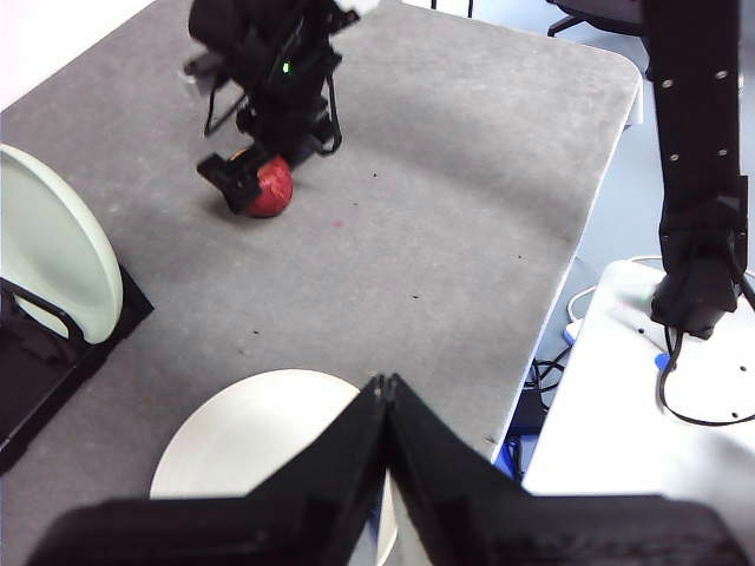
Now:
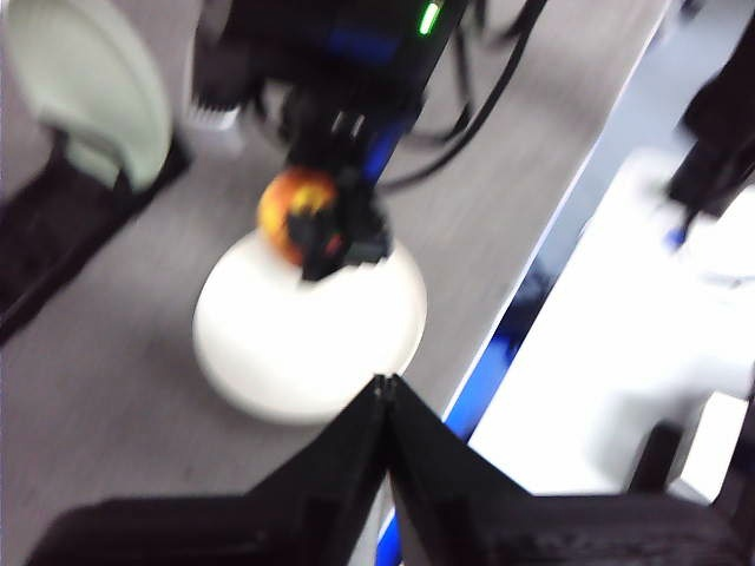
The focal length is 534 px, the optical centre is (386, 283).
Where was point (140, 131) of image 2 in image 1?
[93, 288]
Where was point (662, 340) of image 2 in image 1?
[662, 485]
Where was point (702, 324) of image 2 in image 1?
[703, 464]
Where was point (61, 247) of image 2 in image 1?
[9, 416]
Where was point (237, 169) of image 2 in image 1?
[200, 311]
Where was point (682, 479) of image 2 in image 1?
out of view
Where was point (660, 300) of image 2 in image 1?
[654, 437]
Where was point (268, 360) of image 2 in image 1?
hidden
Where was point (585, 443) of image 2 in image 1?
out of view
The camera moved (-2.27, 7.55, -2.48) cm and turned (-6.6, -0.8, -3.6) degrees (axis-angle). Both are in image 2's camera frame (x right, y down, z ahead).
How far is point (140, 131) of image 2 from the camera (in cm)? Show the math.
In image 1: (93, 288)
Lens distortion: small
Without the rotation = (93, 288) rotated by (6.6, 0.8, 3.6) degrees = (103, 208)
Shift in y = 208 - 131 = 77 px
Pixels from centre = 208 - 283 = -75 px
Depth = (focal length * move down - pixels from centre * move ahead) / shift = (534 * 7.55 - (-75) * (-2.48)) / 77 = (4031.7 - 186) / 77 = 3845.7 / 77 = 49.9 cm
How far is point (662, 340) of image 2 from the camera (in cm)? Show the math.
In image 1: (662, 485)
Lens distortion: small
Without the rotation = (662, 485) rotated by (6.6, 0.8, 3.6) degrees = (650, 435)
Shift in y = 435 - 340 = 95 px
Pixels from centre = 435 - 283 = 152 px
Depth = (focal length * move down - pixels from centre * move ahead) / shift = (534 * 7.55 - 152 * (-2.48)) / 95 = (4031.7 - (-376.96)) / 95 = 4408.66 / 95 = 46.4 cm
